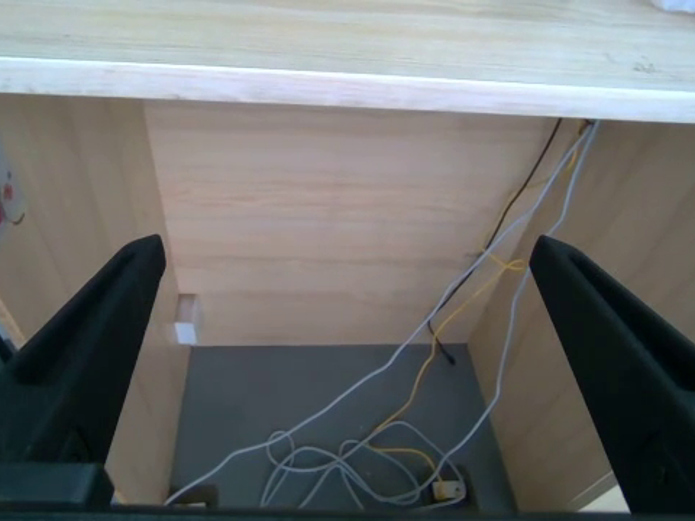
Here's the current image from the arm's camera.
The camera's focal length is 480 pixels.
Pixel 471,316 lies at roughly 1.215 meters from the camera.
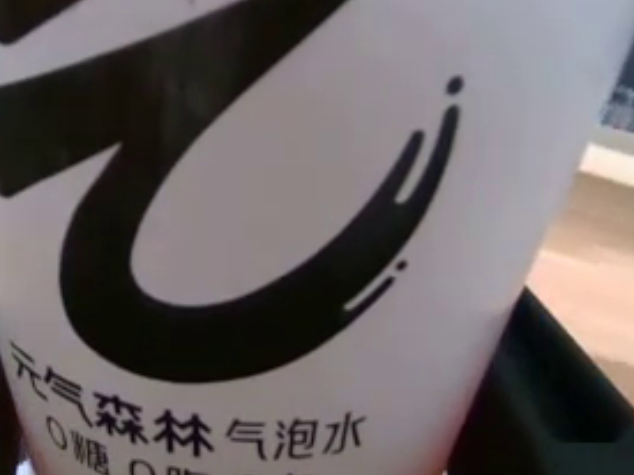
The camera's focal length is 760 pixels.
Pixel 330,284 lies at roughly 0.066 meters from the camera.
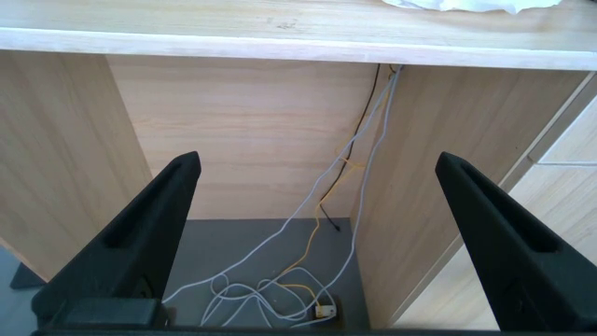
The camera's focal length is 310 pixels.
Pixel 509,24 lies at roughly 0.301 meters from the camera.
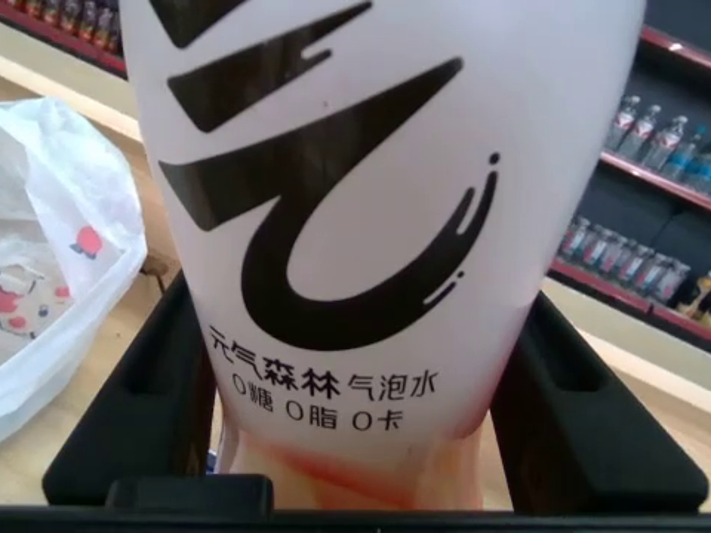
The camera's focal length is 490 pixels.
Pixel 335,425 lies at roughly 0.079 meters from the camera.
